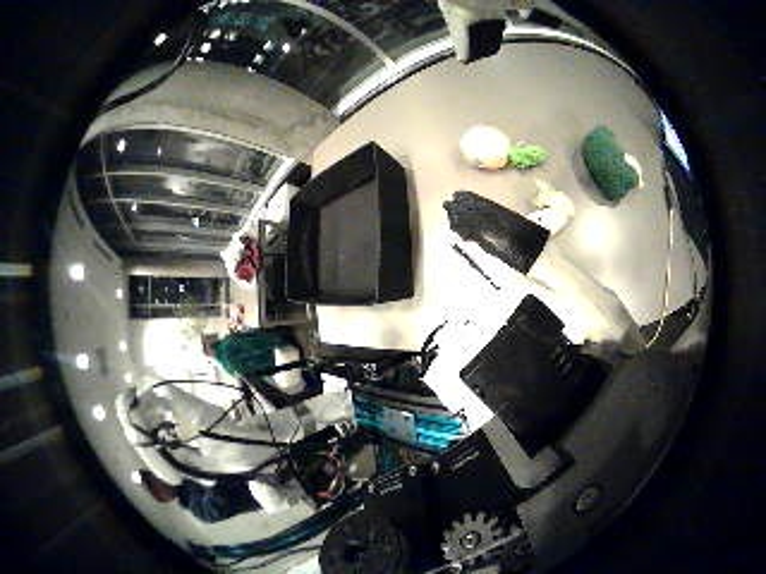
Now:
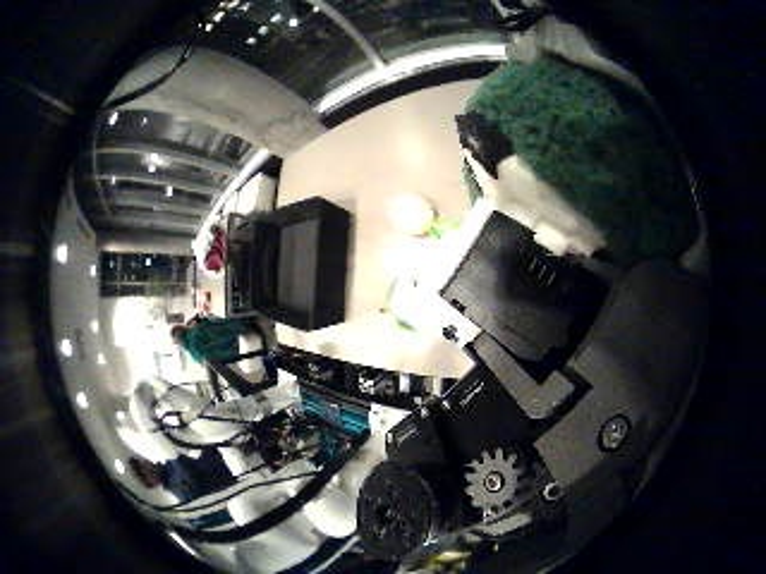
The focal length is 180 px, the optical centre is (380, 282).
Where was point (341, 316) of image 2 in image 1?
[409, 289]
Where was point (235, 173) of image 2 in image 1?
[261, 190]
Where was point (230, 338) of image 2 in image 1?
[265, 350]
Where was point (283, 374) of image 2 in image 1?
[330, 379]
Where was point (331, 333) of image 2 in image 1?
[397, 313]
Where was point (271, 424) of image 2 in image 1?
[314, 445]
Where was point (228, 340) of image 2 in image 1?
[263, 352]
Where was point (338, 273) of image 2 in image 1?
[403, 232]
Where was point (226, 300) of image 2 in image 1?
[259, 308]
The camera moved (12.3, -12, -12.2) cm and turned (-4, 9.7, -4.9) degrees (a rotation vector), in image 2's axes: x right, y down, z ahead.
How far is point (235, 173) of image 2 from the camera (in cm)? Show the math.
In image 1: (261, 190)
Lens distortion: too large to triangulate
Depth: about 212.7 cm
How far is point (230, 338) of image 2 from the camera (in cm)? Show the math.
In image 1: (265, 350)
Lens distortion: too large to triangulate
Depth: about 172.1 cm
